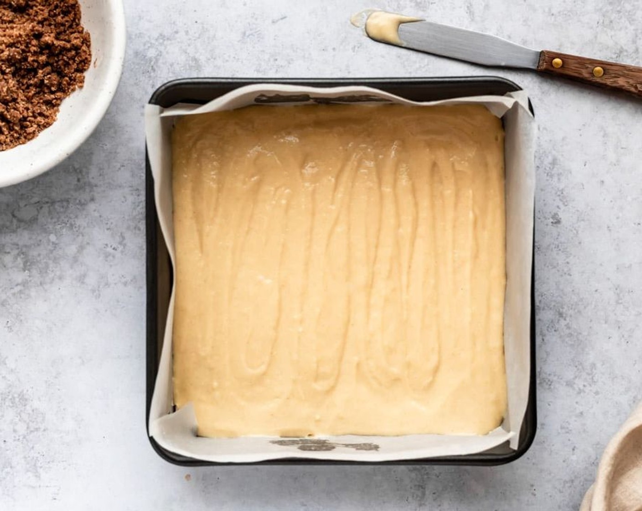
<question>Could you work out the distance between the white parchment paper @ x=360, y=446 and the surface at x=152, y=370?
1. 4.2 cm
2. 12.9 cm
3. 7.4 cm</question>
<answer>2</answer>
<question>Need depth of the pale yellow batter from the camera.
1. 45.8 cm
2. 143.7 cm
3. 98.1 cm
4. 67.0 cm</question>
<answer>4</answer>
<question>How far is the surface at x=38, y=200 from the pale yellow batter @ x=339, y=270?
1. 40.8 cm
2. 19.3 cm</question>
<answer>2</answer>
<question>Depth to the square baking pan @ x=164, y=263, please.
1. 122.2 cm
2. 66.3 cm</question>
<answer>2</answer>
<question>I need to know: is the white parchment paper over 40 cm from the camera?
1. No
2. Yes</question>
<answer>2</answer>
